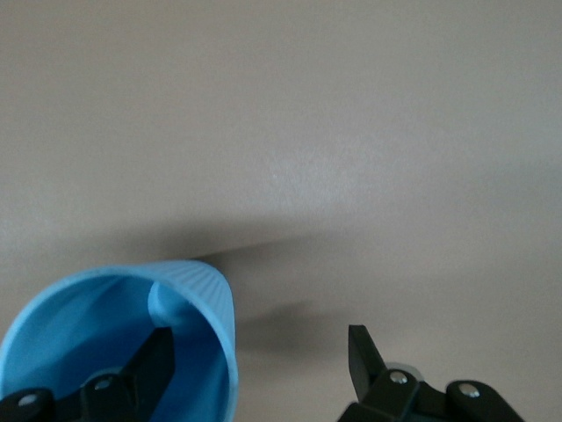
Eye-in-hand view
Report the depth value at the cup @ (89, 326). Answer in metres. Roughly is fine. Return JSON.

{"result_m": 0.16}

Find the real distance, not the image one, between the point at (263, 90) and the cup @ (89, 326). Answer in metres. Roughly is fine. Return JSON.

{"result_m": 0.16}

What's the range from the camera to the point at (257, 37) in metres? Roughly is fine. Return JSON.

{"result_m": 0.22}

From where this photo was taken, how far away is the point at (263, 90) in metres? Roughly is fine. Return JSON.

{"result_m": 0.22}

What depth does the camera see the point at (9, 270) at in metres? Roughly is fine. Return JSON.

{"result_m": 0.21}

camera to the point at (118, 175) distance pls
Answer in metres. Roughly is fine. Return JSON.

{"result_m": 0.21}

